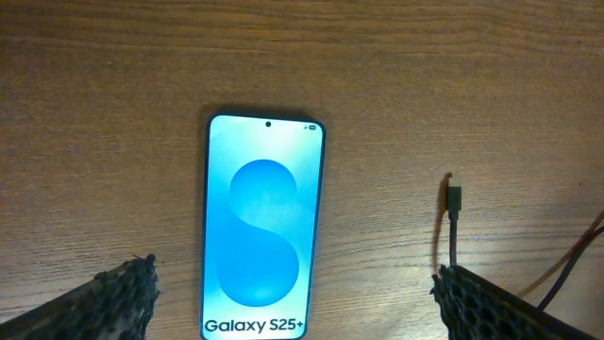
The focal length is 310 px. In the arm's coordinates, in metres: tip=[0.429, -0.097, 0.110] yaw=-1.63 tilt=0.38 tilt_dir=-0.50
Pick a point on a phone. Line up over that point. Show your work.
Phone: pixel (264, 227)
Spot straight below the gripper: (273, 201)
Offset right in the picture: about -0.006 m
Offset up in the picture: about -0.017 m
Picture right, in the arm's axes = (cos(yaw), sin(yaw)) = (cos(-1.63), sin(-1.63)) = (-0.059, -0.998)
Picture up, in the arm's axes = (-sin(yaw), cos(yaw)) = (0.998, -0.059)
Move = offset right * picture right + offset up * picture up = -0.006 * (-0.059, -0.998) + (-0.017) * (0.998, -0.059) = (-0.017, 0.007) m
New position = tip + move = (0.429, -0.097) + (-0.017, 0.007) = (0.412, -0.090) m
Length of the move = sqrt((-0.017)^2 + 0.007^2) = 0.018 m
Lined up to begin with (within 0.02 m)? 0.018 < 0.02, so yes
